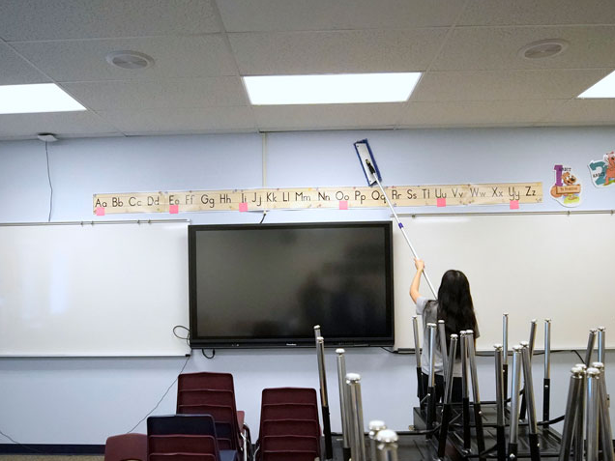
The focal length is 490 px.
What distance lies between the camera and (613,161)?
4347 mm

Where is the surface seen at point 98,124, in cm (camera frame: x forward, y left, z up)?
(399, 171, 86)

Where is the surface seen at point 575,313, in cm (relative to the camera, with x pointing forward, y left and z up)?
(424, -228, -71)

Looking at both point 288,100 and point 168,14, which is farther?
point 288,100

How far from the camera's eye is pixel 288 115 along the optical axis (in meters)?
3.91

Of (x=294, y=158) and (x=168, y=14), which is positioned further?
(x=294, y=158)

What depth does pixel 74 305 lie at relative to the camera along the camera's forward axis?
4.29 m

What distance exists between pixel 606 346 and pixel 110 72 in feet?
14.7

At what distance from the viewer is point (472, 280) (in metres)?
4.27

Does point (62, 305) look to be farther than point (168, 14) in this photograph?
Yes

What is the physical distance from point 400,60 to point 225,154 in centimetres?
198

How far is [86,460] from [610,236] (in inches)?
192

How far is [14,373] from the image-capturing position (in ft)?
14.0

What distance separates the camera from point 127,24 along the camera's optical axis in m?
2.39

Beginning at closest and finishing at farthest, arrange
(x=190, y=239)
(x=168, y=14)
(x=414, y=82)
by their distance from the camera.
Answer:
1. (x=168, y=14)
2. (x=414, y=82)
3. (x=190, y=239)

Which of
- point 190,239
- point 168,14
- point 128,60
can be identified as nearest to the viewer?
point 168,14

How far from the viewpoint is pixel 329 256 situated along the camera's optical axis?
4201 mm

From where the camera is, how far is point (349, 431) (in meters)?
1.19

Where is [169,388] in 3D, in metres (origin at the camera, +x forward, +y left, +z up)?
(4.24, 1.22, -1.40)

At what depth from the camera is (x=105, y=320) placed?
4279mm

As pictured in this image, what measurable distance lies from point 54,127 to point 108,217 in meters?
0.87

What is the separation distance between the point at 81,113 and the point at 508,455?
3586 millimetres

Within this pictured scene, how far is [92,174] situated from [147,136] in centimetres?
60
